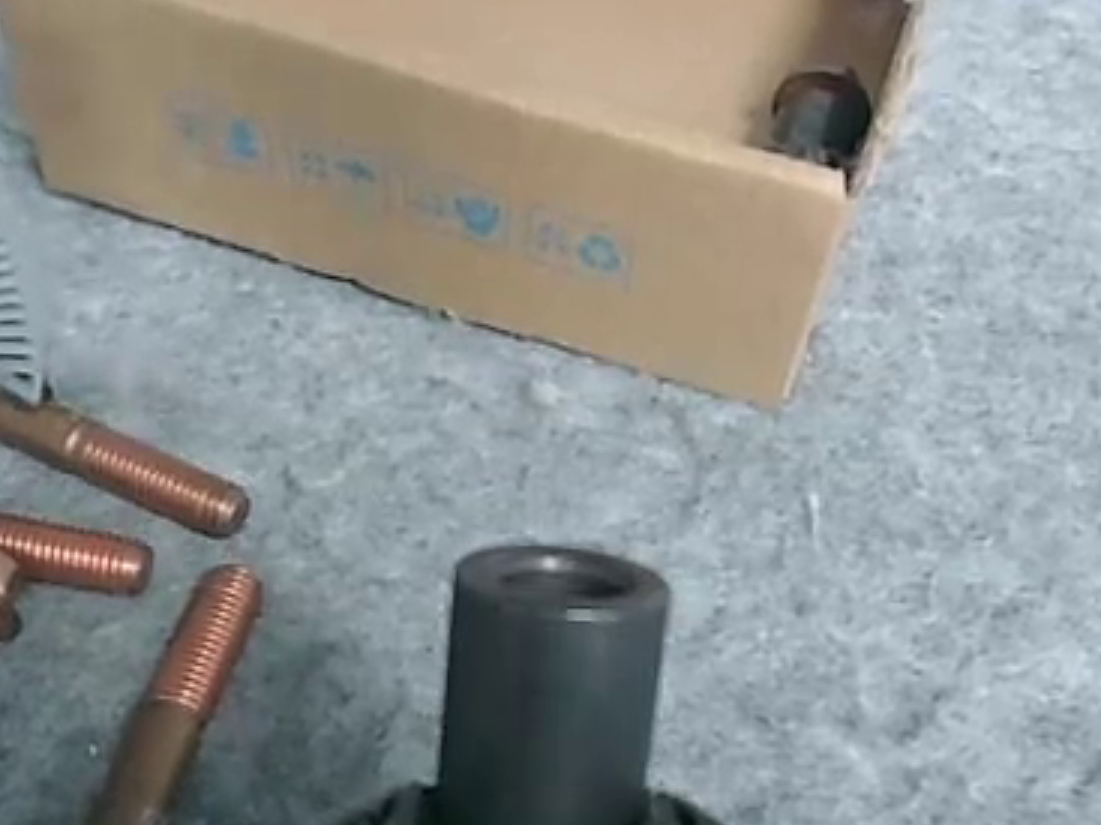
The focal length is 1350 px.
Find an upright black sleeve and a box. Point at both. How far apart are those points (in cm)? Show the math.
Upright black sleeve: pixel (544, 721), depth ≈ 11.8 cm
Box: pixel (421, 211), depth ≈ 23.5 cm
Offset in the image plane ≈ 8.0 cm
Depth offset = 23.5 - 11.8 = 11.7 cm
Straight-line distance = √(offset in the image plane² + depth offset²) = √(8.0² + 11.7²) = 14.2 cm
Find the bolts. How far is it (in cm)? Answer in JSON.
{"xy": [133, 796], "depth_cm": 18.6}
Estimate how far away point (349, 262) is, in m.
0.251
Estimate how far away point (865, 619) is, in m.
0.223
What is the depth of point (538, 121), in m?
0.213
